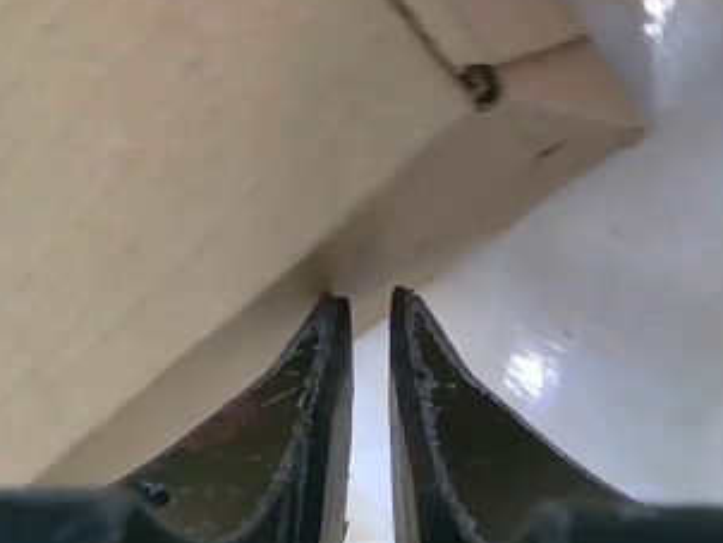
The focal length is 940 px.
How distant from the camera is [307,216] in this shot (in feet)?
0.398

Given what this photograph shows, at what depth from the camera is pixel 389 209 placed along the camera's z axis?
0.403ft

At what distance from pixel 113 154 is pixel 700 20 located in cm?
9.2

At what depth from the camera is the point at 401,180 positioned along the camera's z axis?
0.382 feet

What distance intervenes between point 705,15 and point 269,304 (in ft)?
0.265

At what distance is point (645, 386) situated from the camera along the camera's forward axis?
164 millimetres

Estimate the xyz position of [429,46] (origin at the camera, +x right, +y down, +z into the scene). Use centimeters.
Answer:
(0.8, -2.6, 10.7)

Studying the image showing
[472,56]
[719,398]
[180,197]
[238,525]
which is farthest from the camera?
[719,398]

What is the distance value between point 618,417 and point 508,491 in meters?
0.098

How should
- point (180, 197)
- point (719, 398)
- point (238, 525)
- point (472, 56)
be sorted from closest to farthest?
point (238, 525), point (472, 56), point (180, 197), point (719, 398)

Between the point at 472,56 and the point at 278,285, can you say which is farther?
the point at 278,285

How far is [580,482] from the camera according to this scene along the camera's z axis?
8.1 cm

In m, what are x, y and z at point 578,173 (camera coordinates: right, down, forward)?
(0.036, -0.017, 0.156)

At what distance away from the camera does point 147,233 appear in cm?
13.4

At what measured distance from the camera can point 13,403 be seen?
6.12 inches

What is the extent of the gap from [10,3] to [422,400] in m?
0.086

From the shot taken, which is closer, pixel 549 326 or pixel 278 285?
pixel 278 285

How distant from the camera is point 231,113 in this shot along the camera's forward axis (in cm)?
12.2

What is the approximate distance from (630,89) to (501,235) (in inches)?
1.37

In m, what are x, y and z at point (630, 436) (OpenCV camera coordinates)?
(0.048, 0.029, 0.168)

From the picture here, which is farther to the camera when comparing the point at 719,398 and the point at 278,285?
the point at 719,398

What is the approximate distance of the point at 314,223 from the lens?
121 millimetres
